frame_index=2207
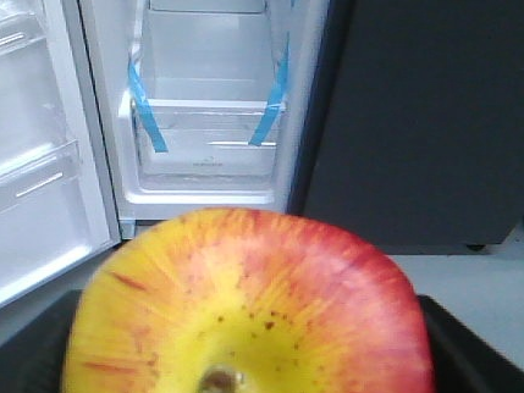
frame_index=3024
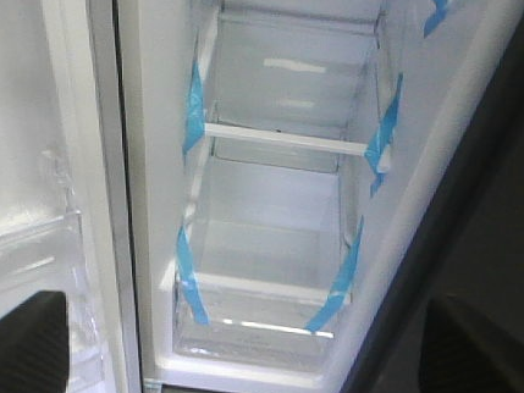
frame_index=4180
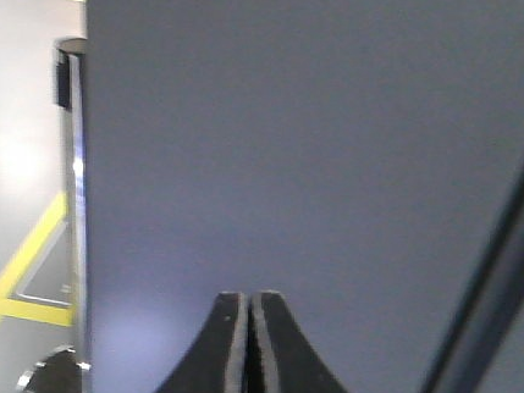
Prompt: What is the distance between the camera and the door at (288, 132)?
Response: 0.506 metres

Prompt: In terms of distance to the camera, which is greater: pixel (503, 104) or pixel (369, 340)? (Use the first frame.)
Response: Pixel (503, 104)

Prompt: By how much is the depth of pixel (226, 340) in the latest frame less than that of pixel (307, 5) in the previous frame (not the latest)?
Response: 0.991 metres

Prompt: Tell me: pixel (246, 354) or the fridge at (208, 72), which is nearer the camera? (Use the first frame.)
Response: Pixel (246, 354)

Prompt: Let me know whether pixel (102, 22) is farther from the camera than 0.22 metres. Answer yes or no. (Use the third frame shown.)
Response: Yes

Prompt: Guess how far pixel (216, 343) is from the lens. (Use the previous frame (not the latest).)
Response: 1.153 metres

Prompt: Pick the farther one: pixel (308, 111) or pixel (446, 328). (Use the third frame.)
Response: Pixel (446, 328)

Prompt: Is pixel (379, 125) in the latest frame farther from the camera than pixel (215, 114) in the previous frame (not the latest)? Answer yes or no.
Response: No

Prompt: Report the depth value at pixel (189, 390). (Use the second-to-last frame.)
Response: 1.253 metres

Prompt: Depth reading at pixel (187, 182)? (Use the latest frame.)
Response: 0.545 metres

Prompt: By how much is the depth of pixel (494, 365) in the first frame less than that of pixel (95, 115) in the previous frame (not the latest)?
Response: 0.476 metres

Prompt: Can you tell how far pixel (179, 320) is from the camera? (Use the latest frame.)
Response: 0.646 metres

